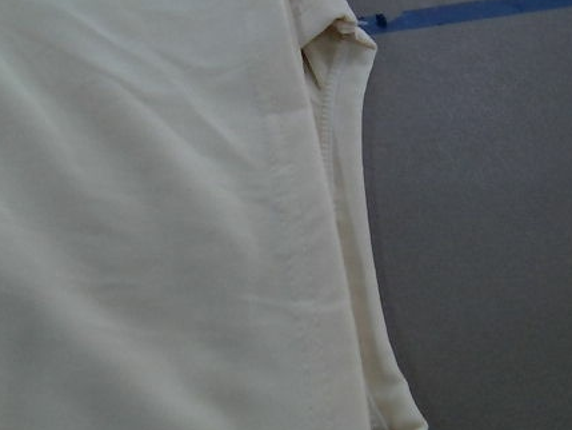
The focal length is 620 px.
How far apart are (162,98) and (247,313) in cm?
10.0

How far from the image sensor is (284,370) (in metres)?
0.198

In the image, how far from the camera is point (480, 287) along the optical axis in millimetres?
207

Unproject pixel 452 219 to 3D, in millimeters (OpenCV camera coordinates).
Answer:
(60, 2, 220)

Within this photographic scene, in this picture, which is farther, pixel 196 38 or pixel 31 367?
pixel 196 38

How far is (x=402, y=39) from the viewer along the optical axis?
0.258 meters

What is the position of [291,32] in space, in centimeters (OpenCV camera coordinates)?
(0.2, -7.5, 25.7)

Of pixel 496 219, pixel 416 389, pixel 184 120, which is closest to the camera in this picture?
pixel 416 389

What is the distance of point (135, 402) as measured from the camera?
0.193 meters

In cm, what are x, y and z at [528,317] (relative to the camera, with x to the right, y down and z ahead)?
(8.0, 3.4, 20.1)

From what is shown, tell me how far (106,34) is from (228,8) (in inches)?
2.12

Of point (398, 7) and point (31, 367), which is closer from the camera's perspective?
point (31, 367)

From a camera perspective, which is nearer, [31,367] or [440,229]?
[31,367]

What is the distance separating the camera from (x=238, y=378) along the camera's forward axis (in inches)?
7.78

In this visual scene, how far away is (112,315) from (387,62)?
14.6cm

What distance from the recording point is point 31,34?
0.273m

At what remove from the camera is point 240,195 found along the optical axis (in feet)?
0.750

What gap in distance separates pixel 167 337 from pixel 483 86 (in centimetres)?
15.3

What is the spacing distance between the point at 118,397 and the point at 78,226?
0.065m

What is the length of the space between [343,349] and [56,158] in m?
0.130

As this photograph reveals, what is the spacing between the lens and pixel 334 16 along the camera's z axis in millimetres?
255

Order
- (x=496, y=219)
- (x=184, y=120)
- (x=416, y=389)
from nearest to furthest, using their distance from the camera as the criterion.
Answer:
(x=416, y=389)
(x=496, y=219)
(x=184, y=120)

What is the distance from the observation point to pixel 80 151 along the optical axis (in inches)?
9.41
